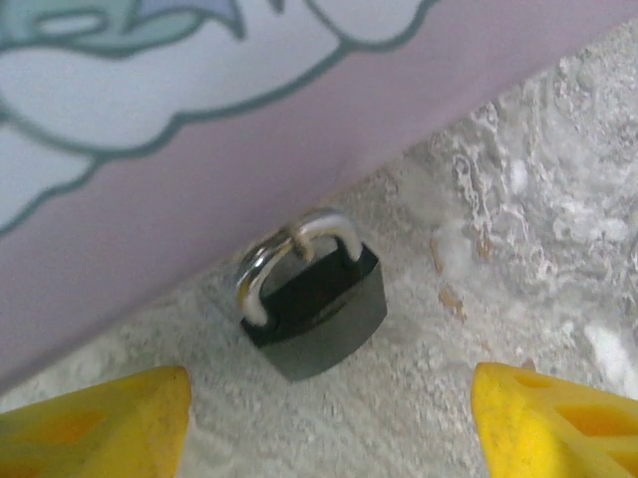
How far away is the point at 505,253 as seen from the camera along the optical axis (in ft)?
0.397

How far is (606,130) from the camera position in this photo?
131 millimetres

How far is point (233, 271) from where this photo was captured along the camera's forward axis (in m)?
0.103

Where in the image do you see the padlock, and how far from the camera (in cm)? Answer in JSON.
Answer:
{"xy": [317, 311], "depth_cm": 8.6}

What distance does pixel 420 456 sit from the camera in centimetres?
11.3

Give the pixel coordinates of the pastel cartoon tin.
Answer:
[199,149]

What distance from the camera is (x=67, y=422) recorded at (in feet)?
0.241

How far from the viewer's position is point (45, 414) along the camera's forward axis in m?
0.071

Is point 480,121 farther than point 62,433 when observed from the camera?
Yes

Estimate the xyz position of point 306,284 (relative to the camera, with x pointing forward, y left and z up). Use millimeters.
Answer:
(91, 2, -10)

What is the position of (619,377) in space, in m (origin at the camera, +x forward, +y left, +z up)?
(0.129, -0.101, -0.046)

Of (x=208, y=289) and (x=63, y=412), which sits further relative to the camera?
(x=208, y=289)

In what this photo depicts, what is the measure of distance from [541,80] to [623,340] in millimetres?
91

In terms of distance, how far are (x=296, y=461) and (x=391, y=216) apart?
2.86 inches

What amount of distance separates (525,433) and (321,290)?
0.047 m

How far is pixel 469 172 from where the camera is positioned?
0.390 feet

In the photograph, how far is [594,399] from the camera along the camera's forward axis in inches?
2.72

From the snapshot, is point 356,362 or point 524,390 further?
point 356,362

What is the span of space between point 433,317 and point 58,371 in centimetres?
10.0
